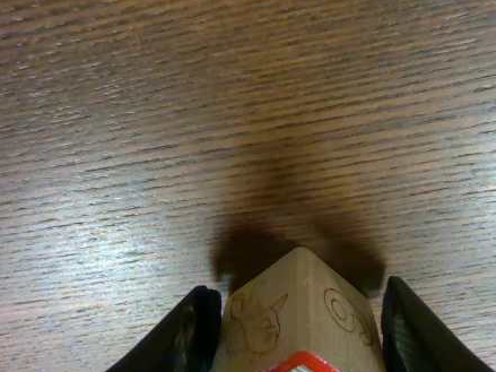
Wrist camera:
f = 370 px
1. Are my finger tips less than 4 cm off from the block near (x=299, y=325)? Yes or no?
yes
